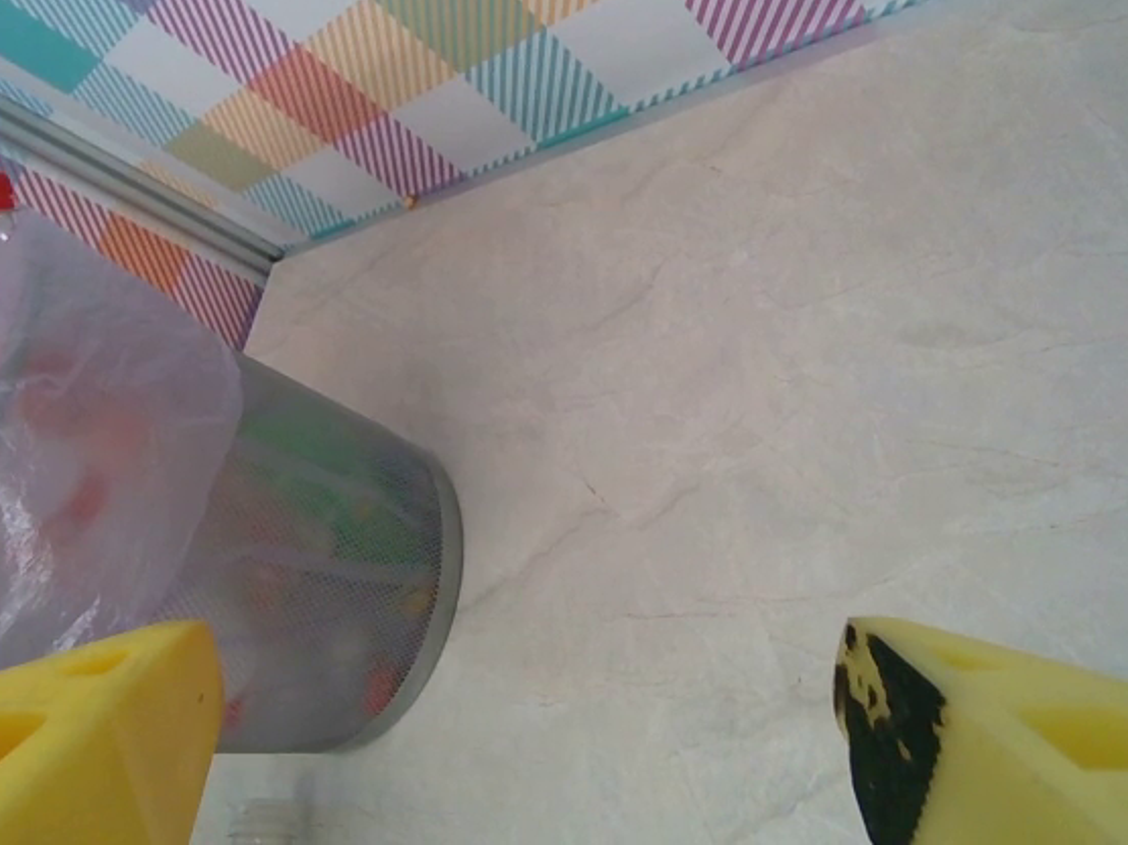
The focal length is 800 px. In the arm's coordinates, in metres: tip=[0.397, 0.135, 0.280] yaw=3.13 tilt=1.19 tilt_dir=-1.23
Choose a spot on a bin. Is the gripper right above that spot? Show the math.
Bin: at (141, 478)
Where the gripper would land: (1056, 812)
Error right in the picture ≈ -0.244 m
Error up in the picture ≈ 0.119 m
Picture right, in the arm's axes = (cos(yaw), sin(yaw)) = (cos(3.13), sin(3.13)) = (-1.000, 0.012)
Picture up, in the arm's axes = (-sin(yaw), cos(yaw)) = (-0.012, -1.000)
Move = error right × picture right + error up × picture up = -0.244 × (-1.000, 0.012) + 0.119 × (-0.012, -1.000) = (0.243, -0.122) m
Target = tip + move = (0.397, 0.135) + (0.243, -0.122) = (0.640, 0.013) m
Distance to move = √(0.243² + (-0.122)²) = 0.272 m
Lined up (within 0.02 m)? 0.272 ≥ 0.02, so no
